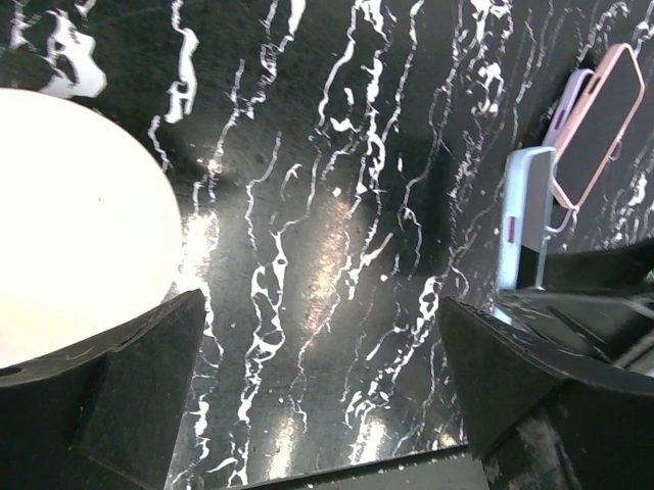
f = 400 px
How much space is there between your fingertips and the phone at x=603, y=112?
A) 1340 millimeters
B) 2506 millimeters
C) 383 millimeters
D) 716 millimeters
C)
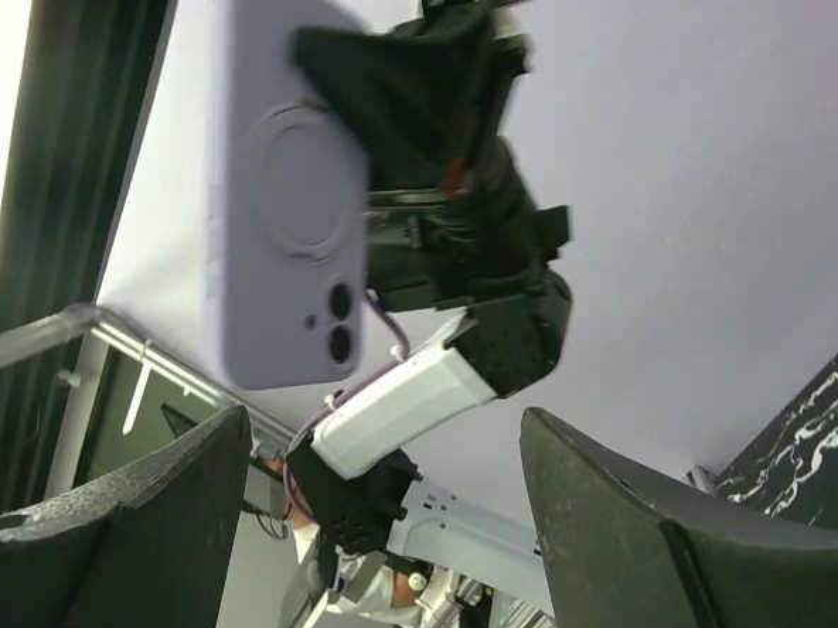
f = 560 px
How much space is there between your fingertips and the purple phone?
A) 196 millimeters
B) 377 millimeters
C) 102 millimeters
C)
